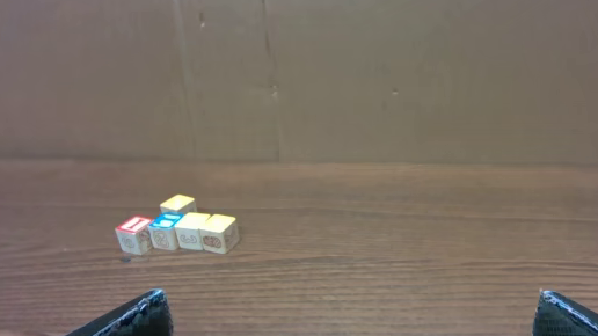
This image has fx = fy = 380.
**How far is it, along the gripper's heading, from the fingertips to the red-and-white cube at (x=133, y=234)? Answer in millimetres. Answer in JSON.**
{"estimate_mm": 273}

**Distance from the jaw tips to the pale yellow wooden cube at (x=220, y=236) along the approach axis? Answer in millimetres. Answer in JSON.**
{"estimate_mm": 271}

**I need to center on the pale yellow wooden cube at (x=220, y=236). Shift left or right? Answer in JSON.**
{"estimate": "left"}

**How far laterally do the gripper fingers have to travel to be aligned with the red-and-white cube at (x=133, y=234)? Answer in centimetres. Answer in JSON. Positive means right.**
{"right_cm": -24.0}

